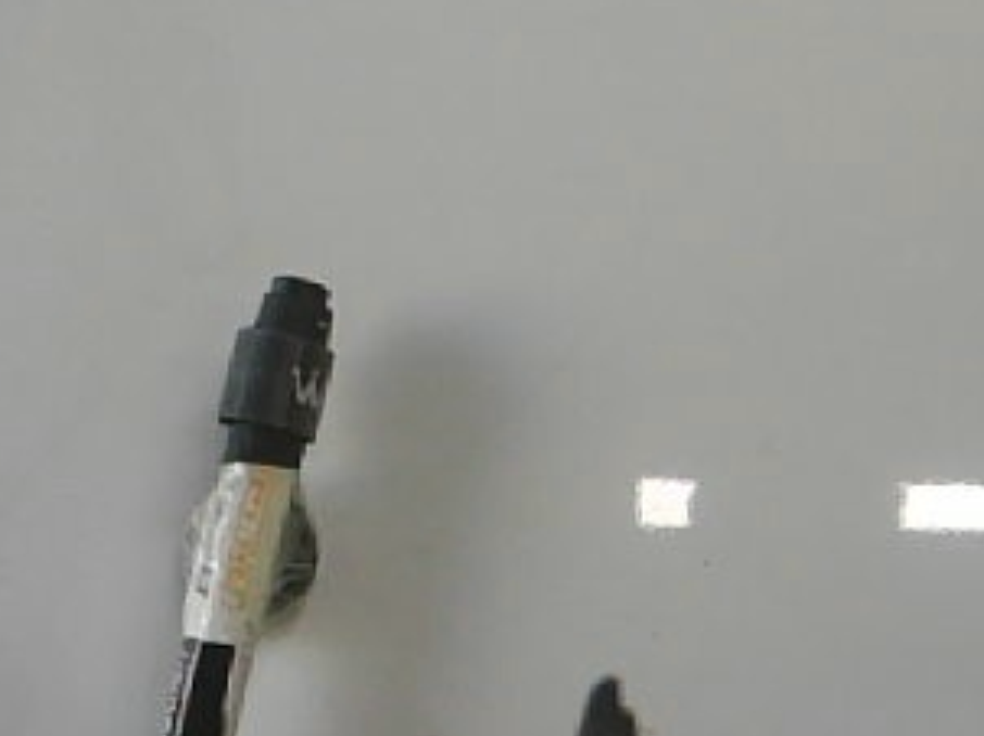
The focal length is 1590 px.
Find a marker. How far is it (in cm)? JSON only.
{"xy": [272, 398], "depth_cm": 34.0}
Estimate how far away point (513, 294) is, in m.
0.371
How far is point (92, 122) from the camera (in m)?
0.370
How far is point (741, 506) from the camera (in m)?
0.368
